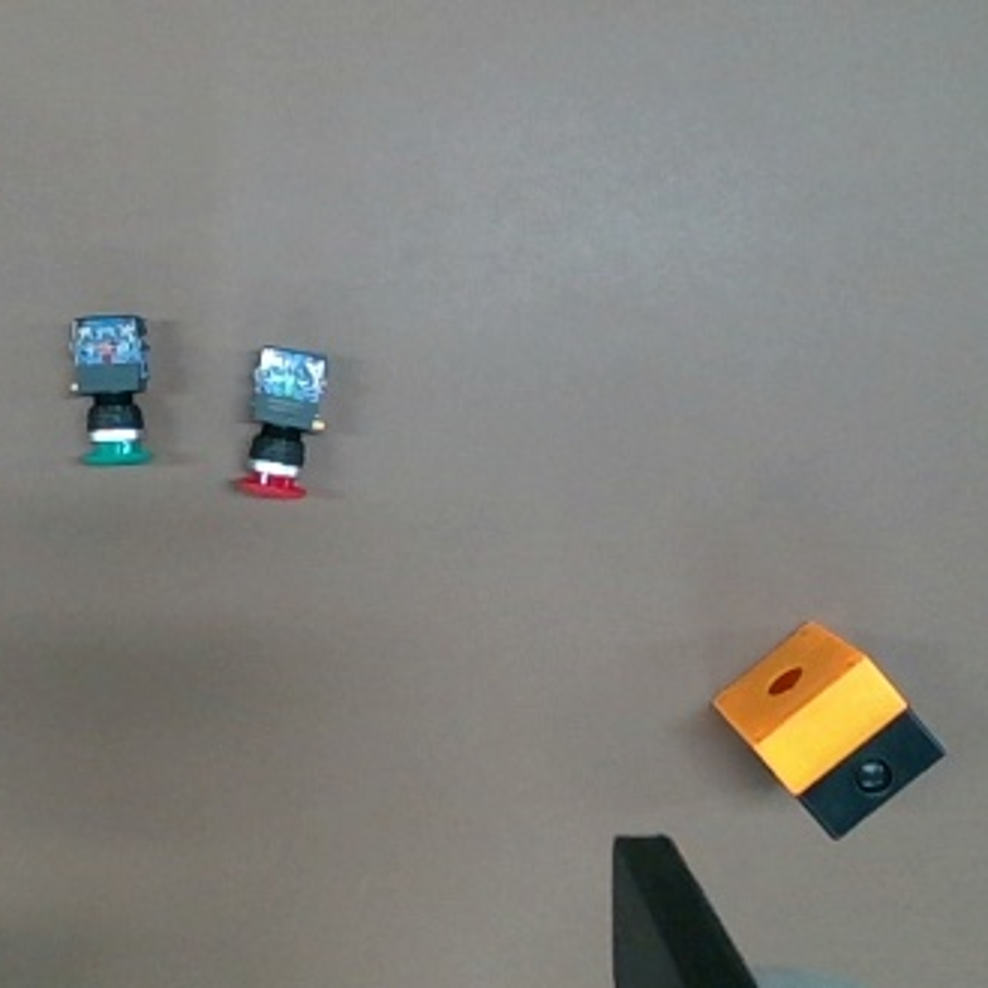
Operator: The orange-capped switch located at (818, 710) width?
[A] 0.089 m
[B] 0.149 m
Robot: [A]
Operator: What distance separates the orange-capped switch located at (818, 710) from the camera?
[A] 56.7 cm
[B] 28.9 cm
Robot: [A]
